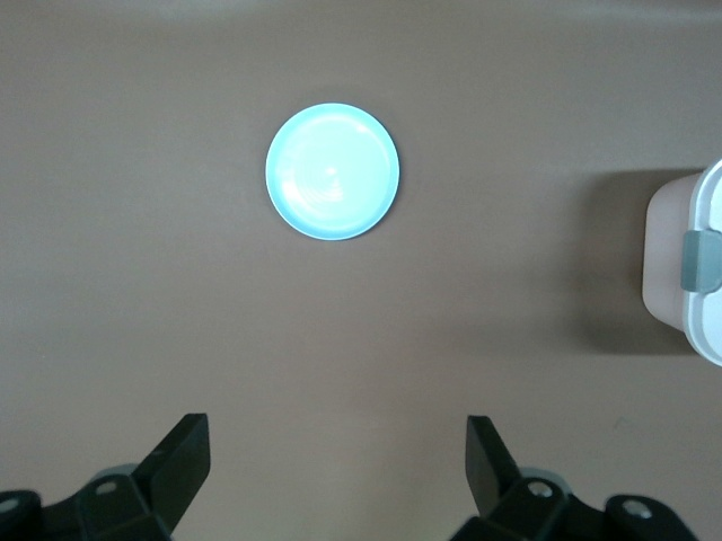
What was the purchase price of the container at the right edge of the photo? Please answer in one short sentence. The price cannot be determined from the photo.
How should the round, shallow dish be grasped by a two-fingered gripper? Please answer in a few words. Gently, by its rim.
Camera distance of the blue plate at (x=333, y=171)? 61.3 centimeters
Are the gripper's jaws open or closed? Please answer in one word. Open.
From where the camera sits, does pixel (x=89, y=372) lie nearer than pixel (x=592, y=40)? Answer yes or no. no
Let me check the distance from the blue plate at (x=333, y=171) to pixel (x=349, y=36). 18.5 centimeters
